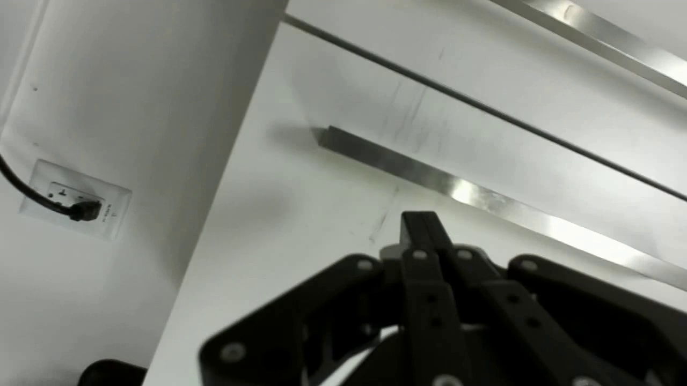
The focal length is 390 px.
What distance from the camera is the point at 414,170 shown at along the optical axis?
0.784ft

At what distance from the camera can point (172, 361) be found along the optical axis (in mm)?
251

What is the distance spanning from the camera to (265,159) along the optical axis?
0.787ft

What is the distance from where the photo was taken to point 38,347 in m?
0.535

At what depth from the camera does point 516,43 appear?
9.38 inches

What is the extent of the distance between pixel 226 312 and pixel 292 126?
12.5 centimetres

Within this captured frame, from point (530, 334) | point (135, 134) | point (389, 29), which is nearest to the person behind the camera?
point (530, 334)

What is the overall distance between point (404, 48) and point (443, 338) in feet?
0.609

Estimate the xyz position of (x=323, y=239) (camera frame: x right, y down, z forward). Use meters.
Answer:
(-0.014, 0.029, 0.251)

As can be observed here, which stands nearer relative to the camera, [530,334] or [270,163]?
[530,334]

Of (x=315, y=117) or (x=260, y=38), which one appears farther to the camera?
(x=260, y=38)

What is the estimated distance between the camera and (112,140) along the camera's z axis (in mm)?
518

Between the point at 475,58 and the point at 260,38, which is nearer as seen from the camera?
the point at 475,58

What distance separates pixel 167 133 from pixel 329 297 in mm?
495

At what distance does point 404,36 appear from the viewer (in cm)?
22.6

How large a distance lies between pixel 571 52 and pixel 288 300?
23.9 centimetres

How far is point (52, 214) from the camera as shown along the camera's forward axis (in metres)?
0.518

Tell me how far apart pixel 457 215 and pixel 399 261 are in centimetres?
13.8

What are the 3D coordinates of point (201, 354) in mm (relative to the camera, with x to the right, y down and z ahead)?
(-32, 35, 86)

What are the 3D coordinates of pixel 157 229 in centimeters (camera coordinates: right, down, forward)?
(-25.8, 4.8, 53.8)

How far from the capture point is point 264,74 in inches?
9.24

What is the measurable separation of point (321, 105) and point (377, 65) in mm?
41

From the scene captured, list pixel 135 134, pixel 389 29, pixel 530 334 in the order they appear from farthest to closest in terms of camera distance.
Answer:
pixel 135 134 → pixel 389 29 → pixel 530 334
